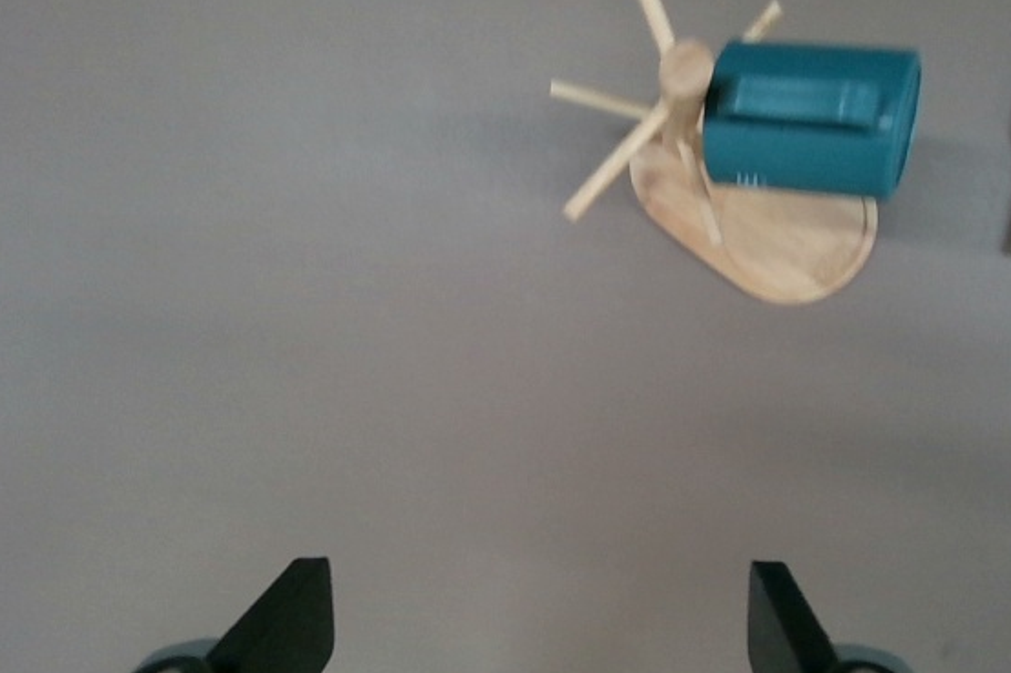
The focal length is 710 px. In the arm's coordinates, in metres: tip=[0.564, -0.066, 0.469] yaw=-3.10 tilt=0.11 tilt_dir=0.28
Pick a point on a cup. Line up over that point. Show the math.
Cup: pixel (809, 119)
Spot straight below the gripper: (630, 345)
Offset right in the image ≈ 0.099 m
Offset up in the image ≈ 0.143 m
Image right, in the arm's axes = (cos(yaw), sin(yaw)) = (cos(-3.10), sin(-3.10)) = (-0.999, -0.042)
Image up, in the arm's axes = (-sin(yaw), cos(yaw)) = (0.042, -0.999)
Move = offset right * image right + offset up * image up = 0.099 * (-0.999, -0.042) + 0.143 * (0.042, -0.999) = (-0.093, -0.147) m
Target = tip + move = (0.564, -0.066) + (-0.093, -0.147) = (0.471, -0.213) m
Distance to move = sqrt((-0.093)^2 + (-0.147)^2) = 0.174 m
Lined up before moving (within 0.02 m)? 0.174 >= 0.02, so no
